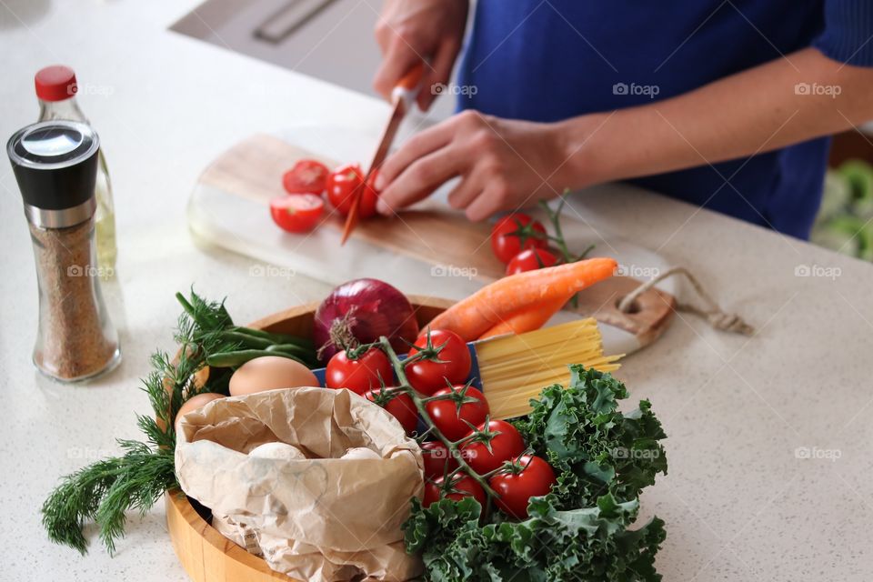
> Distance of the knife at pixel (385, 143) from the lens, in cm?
about 125.2 centimetres
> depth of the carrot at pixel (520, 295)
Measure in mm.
about 1043 millimetres
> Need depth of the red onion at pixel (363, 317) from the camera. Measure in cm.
about 101.7 centimetres
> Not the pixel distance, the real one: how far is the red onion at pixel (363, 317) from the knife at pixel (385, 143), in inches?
about 10.9 inches
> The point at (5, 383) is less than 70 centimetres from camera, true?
no
